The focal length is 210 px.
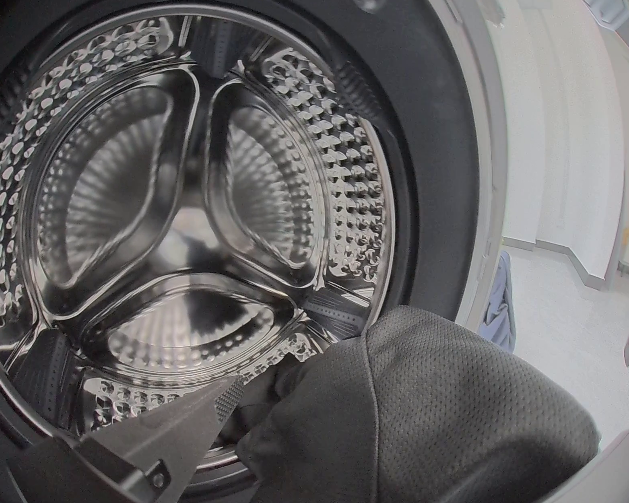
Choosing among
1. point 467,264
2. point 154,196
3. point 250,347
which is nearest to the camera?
point 467,264

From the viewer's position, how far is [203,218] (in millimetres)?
258

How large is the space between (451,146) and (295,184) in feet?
0.946

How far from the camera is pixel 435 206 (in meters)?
0.127

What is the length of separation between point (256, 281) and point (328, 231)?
156 millimetres

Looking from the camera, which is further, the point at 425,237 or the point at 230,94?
the point at 230,94

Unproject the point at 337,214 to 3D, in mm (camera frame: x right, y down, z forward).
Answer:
(39, -66, 366)

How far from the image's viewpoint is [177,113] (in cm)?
22.2

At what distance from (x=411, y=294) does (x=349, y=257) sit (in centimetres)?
20.5

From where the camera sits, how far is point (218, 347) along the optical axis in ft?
1.092

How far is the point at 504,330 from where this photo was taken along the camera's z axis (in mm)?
377

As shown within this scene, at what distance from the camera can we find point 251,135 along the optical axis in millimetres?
296

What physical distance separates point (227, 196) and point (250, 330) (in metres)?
0.242

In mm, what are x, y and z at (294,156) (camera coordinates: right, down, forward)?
(-35, -159, 339)

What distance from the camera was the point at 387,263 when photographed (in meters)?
0.182

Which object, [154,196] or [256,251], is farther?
[256,251]

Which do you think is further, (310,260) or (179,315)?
(310,260)

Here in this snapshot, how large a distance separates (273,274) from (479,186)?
12.38 inches

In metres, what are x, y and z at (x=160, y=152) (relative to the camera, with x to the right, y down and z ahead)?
(-0.196, -0.127, 0.222)

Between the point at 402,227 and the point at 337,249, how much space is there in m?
0.227

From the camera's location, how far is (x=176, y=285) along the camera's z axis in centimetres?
25.9

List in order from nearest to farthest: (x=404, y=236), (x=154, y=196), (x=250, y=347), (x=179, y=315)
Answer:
(x=404, y=236), (x=154, y=196), (x=179, y=315), (x=250, y=347)

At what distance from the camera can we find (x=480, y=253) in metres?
0.122
